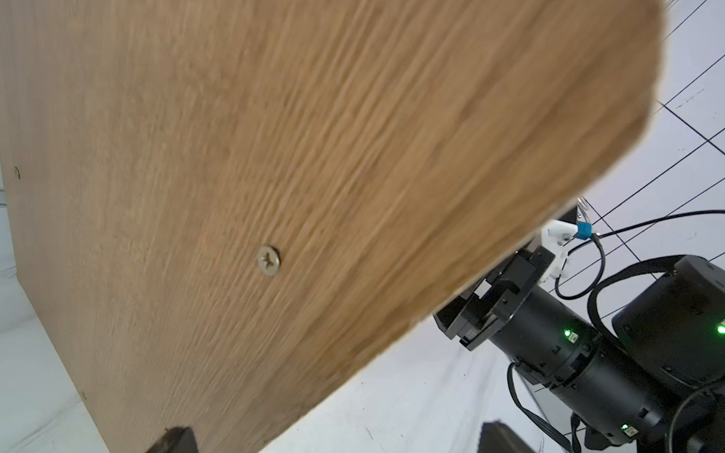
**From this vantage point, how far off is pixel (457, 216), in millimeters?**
68 mm

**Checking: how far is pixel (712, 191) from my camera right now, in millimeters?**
577 mm

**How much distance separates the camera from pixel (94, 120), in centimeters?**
13.6 cm

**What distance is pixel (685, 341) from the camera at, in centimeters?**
19.2 cm

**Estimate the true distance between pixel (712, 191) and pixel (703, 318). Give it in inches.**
20.9 in

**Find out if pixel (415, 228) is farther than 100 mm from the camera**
No

